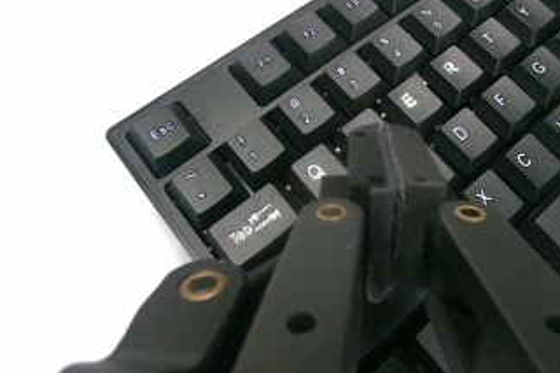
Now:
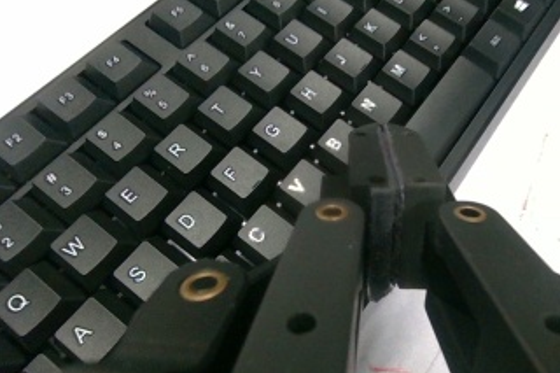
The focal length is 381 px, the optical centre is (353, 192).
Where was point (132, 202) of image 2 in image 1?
[413, 105]
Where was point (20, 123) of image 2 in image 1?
[314, 18]
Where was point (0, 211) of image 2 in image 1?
[300, 90]
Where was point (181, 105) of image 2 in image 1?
[455, 28]
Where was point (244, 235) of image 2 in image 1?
[514, 157]
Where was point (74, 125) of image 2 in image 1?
[358, 28]
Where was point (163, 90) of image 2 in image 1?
[439, 11]
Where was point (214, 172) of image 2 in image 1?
[486, 94]
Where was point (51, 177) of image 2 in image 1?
[342, 70]
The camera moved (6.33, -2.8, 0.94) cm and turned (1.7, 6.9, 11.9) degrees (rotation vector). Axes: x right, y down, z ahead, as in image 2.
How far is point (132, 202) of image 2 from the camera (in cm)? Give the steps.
In image 1: (413, 105)
Lens distortion: small
With the camera's turn undone = (413, 105) rotated by (-1.7, -6.9, -11.9) degrees = (349, 112)
Disparity in x = 349 - 132 = 217 px
Pixels from centre = 349 - 353 = -4 px
Depth = (focal length * move right - pixels from centre * move ahead) / disparity = (381 * 6.33 - (-4) * 0.94) / 217 = (2411.73 - (-3.76)) / 217 = 2415.49 / 217 = 11.1 cm
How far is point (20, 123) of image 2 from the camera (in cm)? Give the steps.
In image 1: (314, 18)
Lens distortion: small
With the camera's turn undone = (314, 18) rotated by (-1.7, -6.9, -11.9) degrees = (233, 44)
Disparity in x = 233 - 20 = 213 px
Pixels from centre = 233 - 353 = -120 px
Depth = (focal length * move right - pixels from centre * move ahead) / disparity = (381 * 6.33 - (-120) * 0.94) / 213 = (2411.73 - (-112.8)) / 213 = 2524.53 / 213 = 11.9 cm
